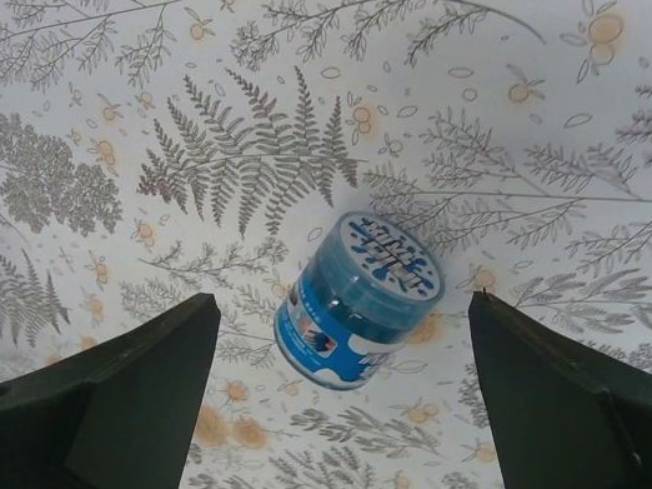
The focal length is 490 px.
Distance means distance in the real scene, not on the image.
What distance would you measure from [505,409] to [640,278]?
0.162 meters

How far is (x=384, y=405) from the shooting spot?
1.048 feet

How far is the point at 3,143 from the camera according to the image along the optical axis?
0.368 meters

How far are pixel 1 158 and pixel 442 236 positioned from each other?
0.331 meters

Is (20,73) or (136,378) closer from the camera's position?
(136,378)

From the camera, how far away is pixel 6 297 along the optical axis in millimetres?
435

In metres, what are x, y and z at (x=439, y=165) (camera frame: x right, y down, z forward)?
(0.058, -0.041, 0.250)

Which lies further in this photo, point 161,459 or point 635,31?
point 635,31

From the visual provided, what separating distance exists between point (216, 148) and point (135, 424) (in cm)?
22.7

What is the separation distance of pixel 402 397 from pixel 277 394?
0.093m

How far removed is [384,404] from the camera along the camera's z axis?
31.9 cm

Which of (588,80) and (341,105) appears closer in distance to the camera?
(588,80)

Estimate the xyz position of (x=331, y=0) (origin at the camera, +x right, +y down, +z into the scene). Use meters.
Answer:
(0.003, -0.121, 0.242)

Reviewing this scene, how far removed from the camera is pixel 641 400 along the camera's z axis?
0.219 feet

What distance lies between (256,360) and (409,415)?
0.366ft

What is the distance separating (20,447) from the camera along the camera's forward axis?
0.062 m

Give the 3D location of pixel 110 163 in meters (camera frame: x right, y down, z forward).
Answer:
(-0.145, -0.055, 0.335)

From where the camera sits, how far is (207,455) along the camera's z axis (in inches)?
16.05

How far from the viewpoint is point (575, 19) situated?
0.672 ft

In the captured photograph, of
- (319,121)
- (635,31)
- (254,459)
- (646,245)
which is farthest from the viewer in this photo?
(254,459)

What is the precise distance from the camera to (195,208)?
1.053 ft

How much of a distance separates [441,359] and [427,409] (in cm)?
3.9

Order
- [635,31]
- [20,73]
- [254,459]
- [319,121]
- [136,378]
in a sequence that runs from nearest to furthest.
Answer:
[136,378] < [635,31] < [319,121] < [20,73] < [254,459]
